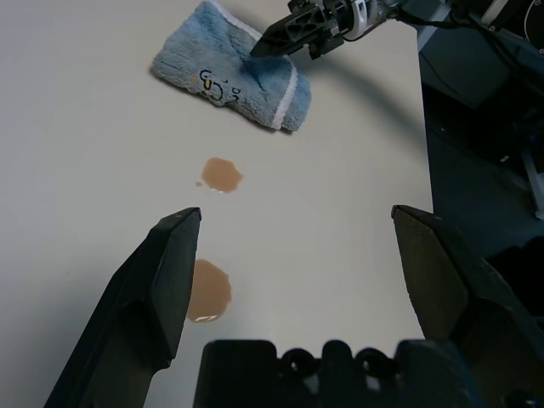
What's the as-the-crow-flies distance from point (207,27) to point (157,285)?
1) 368 millimeters
2) 700 millimeters
3) 193 millimeters
Answer:
1
What's the as-the-crow-flies distance from point (448,233) to point (187,260)?
1) 80 millimeters
2) 128 millimeters
3) 329 millimeters
4) 205 millimeters
Answer:
1
What's the as-the-crow-flies distance from point (271,76) to point (150,260)?
1) 178 millimeters
2) 335 millimeters
Answer:
2
i need the depth for point (271,76)
1) 380 millimeters
2) 215 millimeters
3) 122 millimeters
Answer:
1
Less than 200 millimeters between the lens and point (187,260)?
1) No
2) Yes
Answer:
2
what is distance of point (207,27) to the camera
1) 1071 millimeters
2) 633 millimeters
3) 374 millimeters
4) 221 millimeters
Answer:
3
